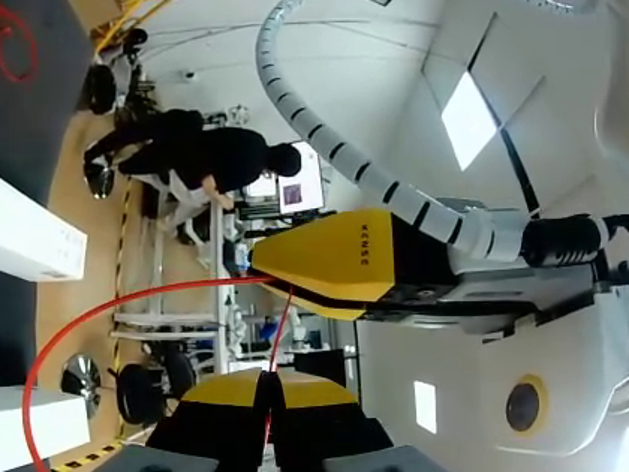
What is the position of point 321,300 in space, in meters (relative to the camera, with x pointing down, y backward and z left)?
(0.025, -0.123, -0.003)

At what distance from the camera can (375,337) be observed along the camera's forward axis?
530.2 centimetres

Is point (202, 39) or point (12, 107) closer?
point (12, 107)

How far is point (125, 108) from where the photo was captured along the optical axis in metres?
1.870

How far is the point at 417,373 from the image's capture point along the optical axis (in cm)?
348.7

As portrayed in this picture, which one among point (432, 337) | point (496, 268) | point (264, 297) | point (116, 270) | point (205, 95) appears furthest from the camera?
point (264, 297)

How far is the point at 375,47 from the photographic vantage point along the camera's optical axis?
2.463 metres

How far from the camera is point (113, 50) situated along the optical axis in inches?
52.66

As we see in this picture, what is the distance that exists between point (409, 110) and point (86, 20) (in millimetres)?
3242

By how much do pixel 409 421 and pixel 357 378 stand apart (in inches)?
95.03

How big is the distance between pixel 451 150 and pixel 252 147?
180.3 centimetres

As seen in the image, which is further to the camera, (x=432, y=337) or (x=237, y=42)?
(x=432, y=337)

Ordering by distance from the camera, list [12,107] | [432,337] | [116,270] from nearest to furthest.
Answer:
1. [12,107]
2. [116,270]
3. [432,337]

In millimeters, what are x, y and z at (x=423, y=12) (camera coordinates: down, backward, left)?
(-1860, -2079, -998)

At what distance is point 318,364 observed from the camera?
6.654ft

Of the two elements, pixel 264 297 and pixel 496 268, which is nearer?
pixel 496 268

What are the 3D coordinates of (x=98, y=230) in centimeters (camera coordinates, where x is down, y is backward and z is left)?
(-3.5, -159.1, 130.2)

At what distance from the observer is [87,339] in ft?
4.424

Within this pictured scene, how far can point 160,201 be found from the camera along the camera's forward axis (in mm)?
2255

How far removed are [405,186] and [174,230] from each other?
8.066 ft

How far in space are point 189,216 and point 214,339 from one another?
0.961 metres

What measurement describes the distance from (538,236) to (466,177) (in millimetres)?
2660

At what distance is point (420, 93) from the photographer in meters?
2.977
